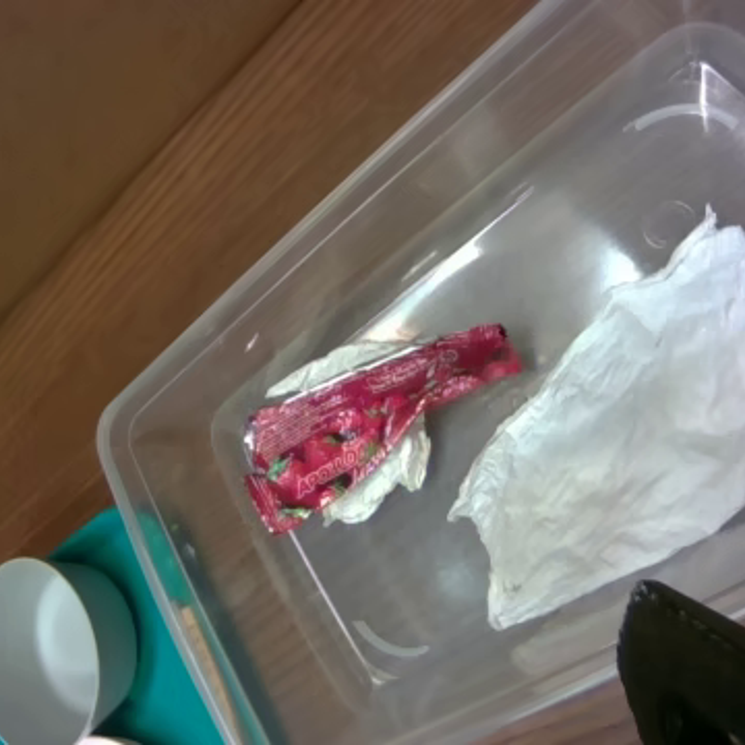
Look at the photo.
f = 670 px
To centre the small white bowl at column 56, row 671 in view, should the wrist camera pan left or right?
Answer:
left
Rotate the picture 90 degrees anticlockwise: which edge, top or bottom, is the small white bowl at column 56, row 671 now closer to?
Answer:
bottom
